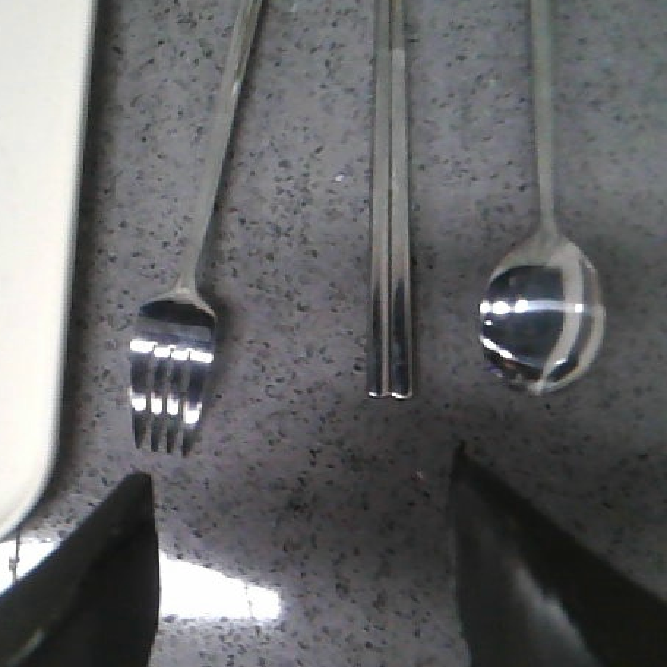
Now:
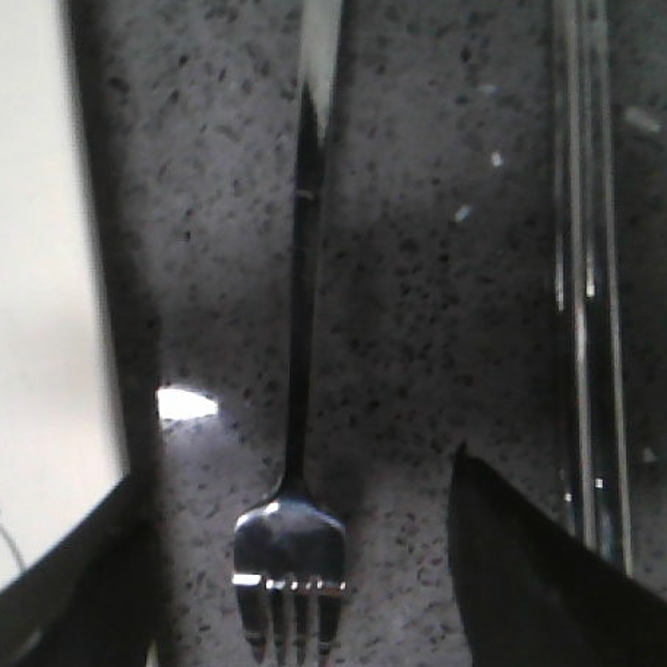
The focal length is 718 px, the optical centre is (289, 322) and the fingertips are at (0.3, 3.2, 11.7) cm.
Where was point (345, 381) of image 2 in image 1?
[233, 244]
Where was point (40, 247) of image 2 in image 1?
[45, 131]
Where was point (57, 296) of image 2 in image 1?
[49, 162]
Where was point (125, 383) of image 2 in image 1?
[81, 226]
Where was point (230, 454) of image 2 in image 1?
[145, 285]
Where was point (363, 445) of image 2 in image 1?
[239, 290]
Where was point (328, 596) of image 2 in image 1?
[197, 372]
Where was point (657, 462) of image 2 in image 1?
[434, 324]
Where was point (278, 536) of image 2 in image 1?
[169, 319]
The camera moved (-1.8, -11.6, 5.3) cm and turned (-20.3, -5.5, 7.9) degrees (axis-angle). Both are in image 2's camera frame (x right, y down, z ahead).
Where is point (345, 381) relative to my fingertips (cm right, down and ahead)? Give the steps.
Same point in image 1: (233, 244)
Lens distortion: small
Without the rotation = (233, 244) rotated by (20.3, 5.5, -7.9) degrees = (270, -30)
Disparity in y = -30 − 381 = -411 px
Pixels from centre = -30 − 322 = -352 px
Depth = (focal length × move down − pixels from centre × move ahead) ÷ disparity = (718 × (-11.6) − (-352) × 5.3) ÷ (-411) = (-8328.8 − (-1865.6)) ÷ (-411) = -6463.2 ÷ (-411) = 15.7 cm
Right of the camera = (x − centre x) × depth ÷ focal length = (345 − 289) × 15.7 ÷ 718 = 1.2 cm
Down from the camera = (y − centre y) × depth ÷ focal length = (381 − 322) × 15.7 ÷ 718 = 1.3 cm
From the fingertips = (right, down, depth) − fingertips = (1.2, 1.3, 15.7) − (0.3, 3.2, 11.7) = (0.9, -1.9, 4.0) cm
Between the fingers? no
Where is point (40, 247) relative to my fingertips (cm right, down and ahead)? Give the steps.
Same point in image 1: (45, 131)
Lens distortion: small
Without the rotation = (45, 131) rotated by (20.3, 5.5, -7.9) degrees = (40, -132)
Disparity in y = -132 − 247 = -379 px
Pixels from centre = -132 − 322 = -454 px
Depth = (focal length × move down − pixels from centre × move ahead) ÷ disparity = (718 × (-11.6) − (-454) × 5.3) ÷ (-379) = (-8328.8 − (-2406.2)) ÷ (-379) = -5922.6 ÷ (-379) = 15.6 cm
Right of the camera = (x − centre x) × depth ÷ focal length = (40 − 289) × 15.6 ÷ 718 = -5.4 cm
Down from the camera = (y − centre y) × depth ÷ focal length = (247 − 322) × 15.6 ÷ 718 = -1.6 cm
From the fingertips = (right, down, depth) − fingertips = (-5.4, -1.6, 15.6) − (0.3, 3.2, 11.7) = (-5.7, -4.8, 3.9) cm
Between the fingers? no
